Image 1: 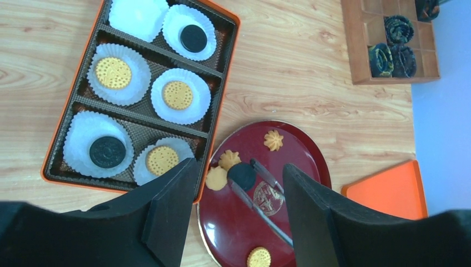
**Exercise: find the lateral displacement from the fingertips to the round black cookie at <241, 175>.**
Right 0.2 cm

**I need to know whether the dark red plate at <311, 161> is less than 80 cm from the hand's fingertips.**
Yes

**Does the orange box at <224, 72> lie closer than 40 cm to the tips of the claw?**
Yes

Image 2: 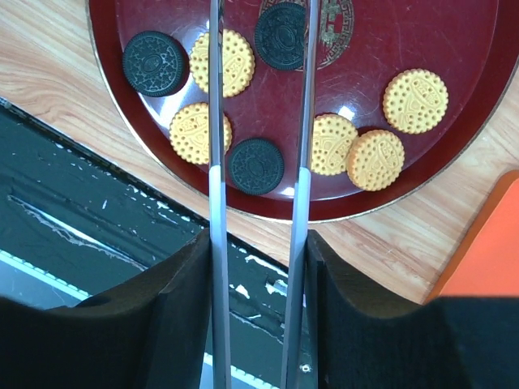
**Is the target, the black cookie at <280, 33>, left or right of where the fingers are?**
Right

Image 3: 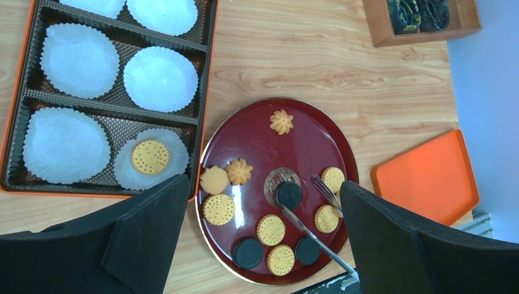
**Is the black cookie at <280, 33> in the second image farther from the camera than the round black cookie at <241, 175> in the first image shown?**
No

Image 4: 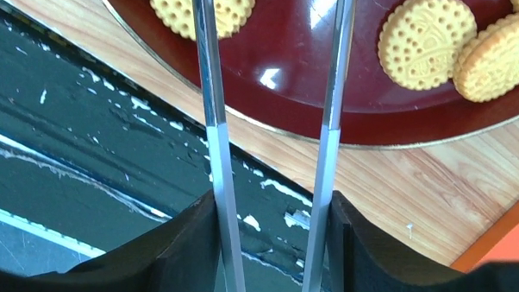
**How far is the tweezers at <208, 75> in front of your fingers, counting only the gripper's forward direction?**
Approx. 0.9 cm

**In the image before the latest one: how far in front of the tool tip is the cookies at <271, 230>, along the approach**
Approx. 9.1 cm

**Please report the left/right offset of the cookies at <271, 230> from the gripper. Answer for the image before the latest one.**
Right 1.1 cm

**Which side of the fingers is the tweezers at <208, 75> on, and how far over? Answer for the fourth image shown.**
Left 1.9 cm

